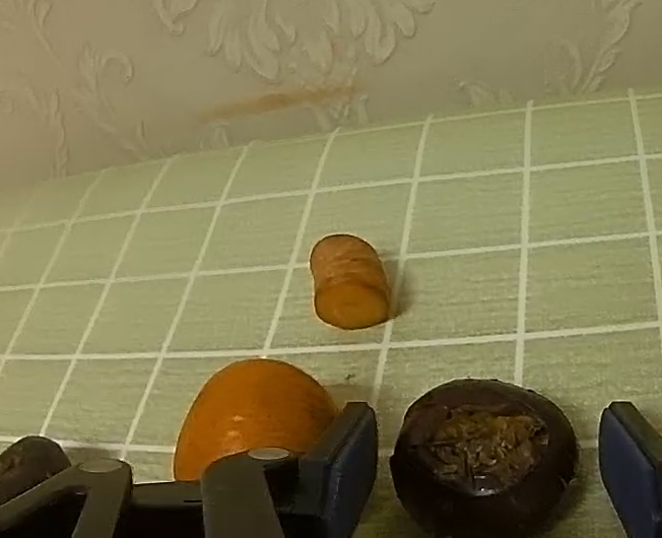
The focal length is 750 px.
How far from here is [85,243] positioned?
294mm

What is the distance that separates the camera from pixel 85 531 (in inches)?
3.12

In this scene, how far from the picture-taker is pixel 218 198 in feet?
0.93

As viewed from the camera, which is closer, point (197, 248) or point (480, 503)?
point (480, 503)

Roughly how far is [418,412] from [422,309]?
59 millimetres

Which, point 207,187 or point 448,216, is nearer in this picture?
point 448,216

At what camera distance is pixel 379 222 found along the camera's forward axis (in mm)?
242

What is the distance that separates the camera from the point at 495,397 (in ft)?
0.49

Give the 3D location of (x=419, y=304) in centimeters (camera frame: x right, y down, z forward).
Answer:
(2.5, 1.0, 21.2)

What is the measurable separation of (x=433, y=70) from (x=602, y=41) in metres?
0.07

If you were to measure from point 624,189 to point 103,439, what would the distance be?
173mm

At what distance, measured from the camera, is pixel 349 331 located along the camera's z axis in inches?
8.41

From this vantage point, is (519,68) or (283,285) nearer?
(283,285)

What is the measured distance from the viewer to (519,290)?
7.97 inches

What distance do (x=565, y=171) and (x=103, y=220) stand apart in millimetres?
182

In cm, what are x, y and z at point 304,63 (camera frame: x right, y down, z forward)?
(-1.2, -8.1, 29.7)

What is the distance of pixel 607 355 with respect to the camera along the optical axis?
17.7 cm

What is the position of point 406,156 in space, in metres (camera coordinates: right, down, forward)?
(0.026, -0.039, 0.262)

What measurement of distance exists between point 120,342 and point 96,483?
15.8 cm

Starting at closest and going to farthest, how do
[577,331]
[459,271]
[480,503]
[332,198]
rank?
[480,503]
[577,331]
[459,271]
[332,198]

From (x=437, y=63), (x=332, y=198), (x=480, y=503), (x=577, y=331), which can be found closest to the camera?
(x=480, y=503)

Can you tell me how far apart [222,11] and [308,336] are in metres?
0.14

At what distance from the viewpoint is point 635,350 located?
17.5 centimetres
